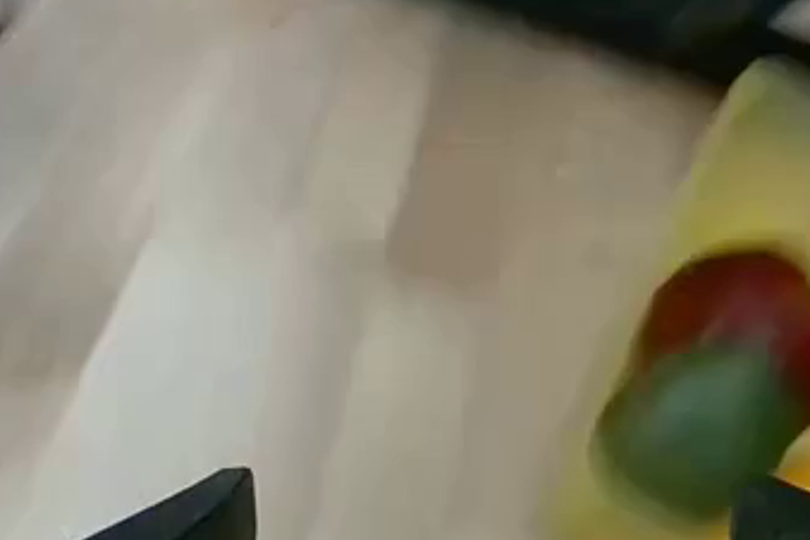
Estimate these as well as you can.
**Question:** With y growing downward, would a filter keeping objects whose y is smaller than the y of the red apple located at 763,323 keep the green fruit located at 701,421?
Options: no | yes
**Answer:** no

**Question:** If paint floods the photo upward from the bottom, does the red apple located at 763,323 stay clear of it longer than the green fruit located at 701,421?
Options: no | yes
**Answer:** yes

**Question:** Relative to the green fruit located at 701,421, is a rightward gripper move in the camera view a move away from or toward it?
Options: toward | away from
**Answer:** toward

**Question:** To push the green fruit located at 701,421 off the farther of the photo's left and right edges, which side of it do I poke, right or left?
Options: left | right
**Answer:** right

